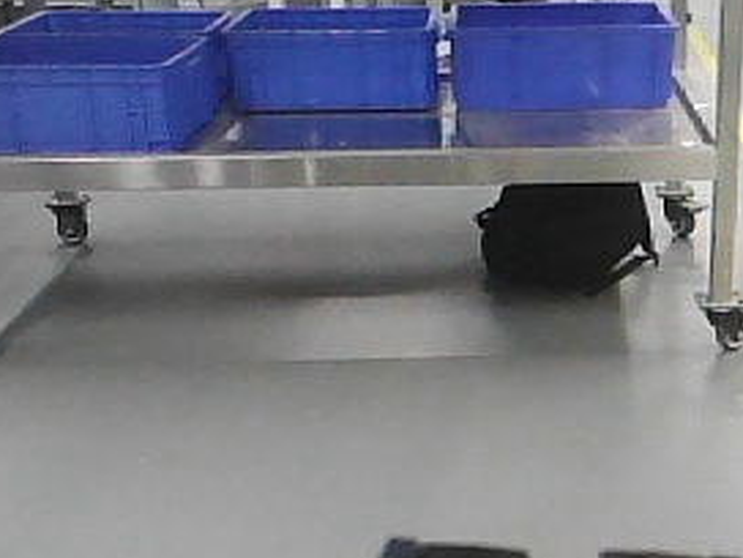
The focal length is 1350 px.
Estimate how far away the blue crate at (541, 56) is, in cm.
267.5
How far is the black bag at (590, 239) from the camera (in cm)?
281.2
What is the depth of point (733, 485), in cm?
200.2
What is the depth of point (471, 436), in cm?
217.1
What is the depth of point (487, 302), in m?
2.703
